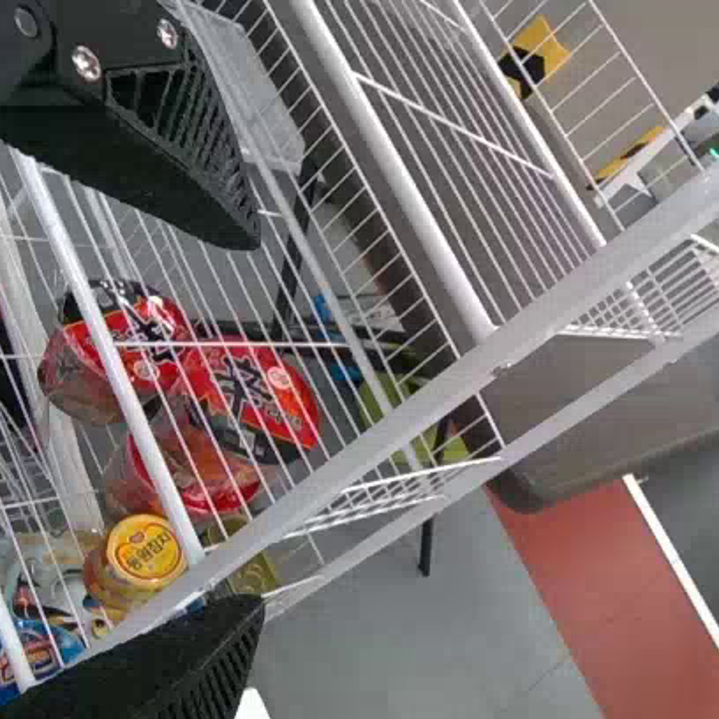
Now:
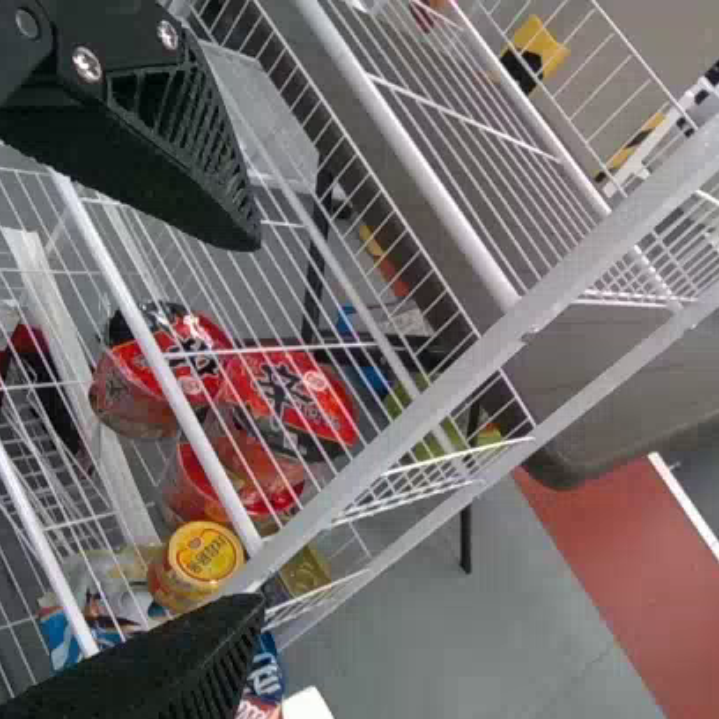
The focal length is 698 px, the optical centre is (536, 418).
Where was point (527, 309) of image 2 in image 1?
[504, 341]
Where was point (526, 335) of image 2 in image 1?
[498, 370]
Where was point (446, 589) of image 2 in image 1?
[402, 592]
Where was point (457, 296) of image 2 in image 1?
[434, 305]
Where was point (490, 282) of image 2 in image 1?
[466, 312]
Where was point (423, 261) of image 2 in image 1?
[403, 265]
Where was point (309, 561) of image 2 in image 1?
[259, 563]
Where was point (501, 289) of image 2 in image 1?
[477, 320]
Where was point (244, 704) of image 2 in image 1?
hidden
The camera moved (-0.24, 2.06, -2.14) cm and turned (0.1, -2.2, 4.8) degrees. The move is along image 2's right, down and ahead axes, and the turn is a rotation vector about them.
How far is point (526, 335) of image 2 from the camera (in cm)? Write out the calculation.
In image 1: (498, 370)
Lens distortion: small
Corrected for the turn = (498, 370) rotated by (-0.1, 2.2, -4.8) degrees = (521, 374)
Parallax in y = 374 − 335 = 39 px
Pixels from centre = 374 − 418 = -44 px
Depth = (focal length × move down − pixels from centre × move ahead) / parallax = (698 × 2.06 − (-44) × (-2.14)) / 39 = (1437.88 − 94.16) / 39 = 1343.72 / 39 = 34.5 cm
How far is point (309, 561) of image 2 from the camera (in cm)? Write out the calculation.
In image 1: (259, 563)
Lens distortion: small
Corrected for the turn = (259, 563) rotated by (-0.1, 2.2, -4.8) degrees = (302, 583)
Parallax in y = 583 − 561 = 22 px
Pixels from centre = 583 − 418 = 165 px
Depth = (focal length × move down − pixels from centre × move ahead) / parallax = (698 × 2.06 − 165 × (-2.14)) / 22 = (1437.88 − (-353.1)) / 22 = 1790.98 / 22 = 81.4 cm
